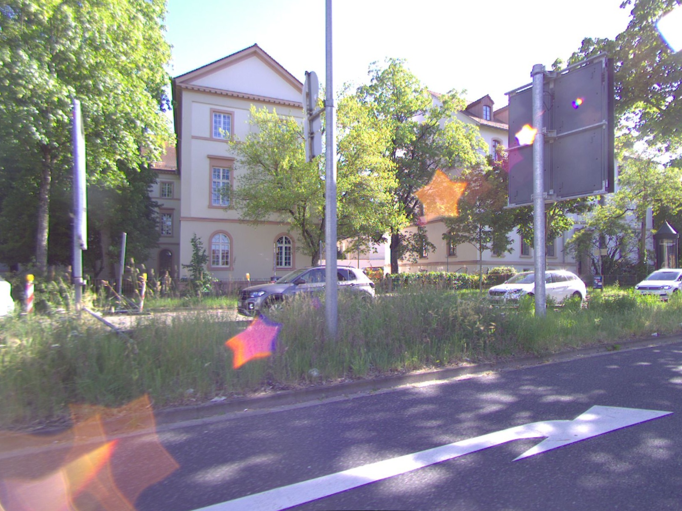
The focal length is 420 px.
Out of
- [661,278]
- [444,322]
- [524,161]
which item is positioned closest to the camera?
[444,322]

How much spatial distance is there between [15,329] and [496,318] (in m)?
6.34

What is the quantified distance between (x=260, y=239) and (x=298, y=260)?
2.86m

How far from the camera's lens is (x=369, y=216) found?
24.2m

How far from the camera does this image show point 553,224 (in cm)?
2721

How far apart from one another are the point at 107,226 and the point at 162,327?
75.0 feet

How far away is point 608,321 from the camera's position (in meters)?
8.04

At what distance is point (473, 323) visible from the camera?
6392mm

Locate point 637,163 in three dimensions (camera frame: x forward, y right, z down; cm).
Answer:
(3001, 2217, -661)

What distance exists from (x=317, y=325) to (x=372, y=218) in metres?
19.4

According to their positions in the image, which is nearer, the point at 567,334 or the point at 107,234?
the point at 567,334

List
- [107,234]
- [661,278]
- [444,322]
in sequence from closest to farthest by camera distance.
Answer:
[444,322] < [661,278] < [107,234]

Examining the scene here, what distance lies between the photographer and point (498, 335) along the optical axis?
21.3 feet

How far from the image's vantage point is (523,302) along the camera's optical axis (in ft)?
32.4

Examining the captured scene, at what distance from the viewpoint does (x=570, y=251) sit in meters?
39.8

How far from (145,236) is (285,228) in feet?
28.0

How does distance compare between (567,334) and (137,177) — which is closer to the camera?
(567,334)

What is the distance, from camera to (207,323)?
16.6ft

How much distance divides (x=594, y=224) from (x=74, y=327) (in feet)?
137

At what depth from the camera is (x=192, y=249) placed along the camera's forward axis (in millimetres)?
24972

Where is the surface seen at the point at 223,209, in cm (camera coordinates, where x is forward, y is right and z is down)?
(2734, -743, -279)

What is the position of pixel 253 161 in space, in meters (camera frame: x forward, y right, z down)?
(25.02, -5.09, -5.31)

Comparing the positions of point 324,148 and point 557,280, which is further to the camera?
point 557,280
